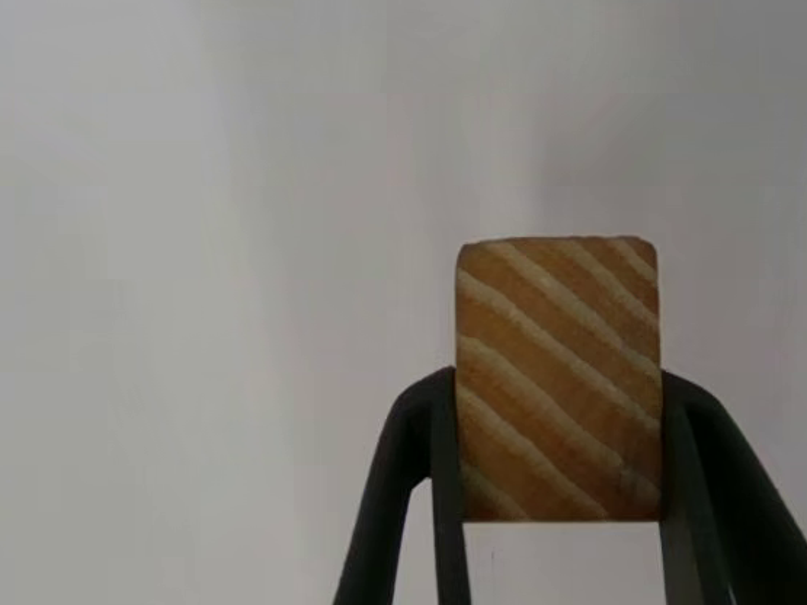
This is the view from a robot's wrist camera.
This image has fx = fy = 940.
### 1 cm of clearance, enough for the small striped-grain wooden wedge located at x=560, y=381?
No

